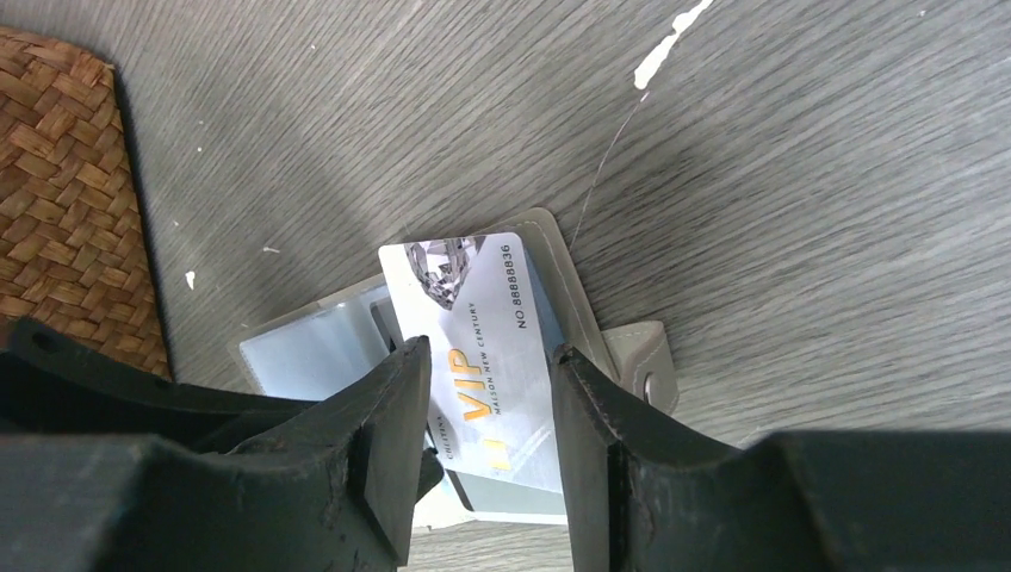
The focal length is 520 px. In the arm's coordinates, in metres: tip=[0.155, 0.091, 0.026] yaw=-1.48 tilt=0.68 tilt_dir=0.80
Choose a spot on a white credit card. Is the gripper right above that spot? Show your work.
White credit card: pixel (461, 285)
Going straight down, the gripper lands at: (499, 345)
Error right in the picture ≈ -0.012 m
Error up in the picture ≈ 0.017 m
Picture right, in the arm's axes = (cos(yaw), sin(yaw)) = (cos(-1.48), sin(-1.48)) = (0.091, -0.996)
Picture up, in the arm's axes = (-sin(yaw), cos(yaw)) = (0.996, 0.091)
Move = error right × picture right + error up × picture up = -0.012 × (0.091, -0.996) + 0.017 × (0.996, 0.091) = (0.016, 0.013) m
New position = tip + move = (0.155, 0.091) + (0.016, 0.013) = (0.171, 0.104) m
Length of the move = √(0.016² + 0.013²) = 0.021 m
Lined up (within 0.02 m)? 0.021 ≥ 0.02, so no
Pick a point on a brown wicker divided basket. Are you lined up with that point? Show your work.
Brown wicker divided basket: pixel (75, 277)
Going straight down, the gripper lands at: (499, 345)
Error right in the picture ≈ -0.196 m
Error up in the picture ≈ -0.004 m
Picture right, in the arm's axes = (cos(yaw), sin(yaw)) = (cos(-1.48), sin(-1.48)) = (0.091, -0.996)
Picture up, in the arm's axes = (-sin(yaw), cos(yaw)) = (0.996, 0.091)
Move = error right × picture right + error up × picture up = -0.196 × (0.091, -0.996) + (-0.004) × (0.996, 0.091) = (-0.022, 0.195) m
New position = tip + move = (0.155, 0.091) + (-0.022, 0.195) = (0.133, 0.286) m
Length of the move = √((-0.022)² + 0.195²) = 0.196 m
Lined up (within 0.02 m)? 0.196 ≥ 0.02, so no
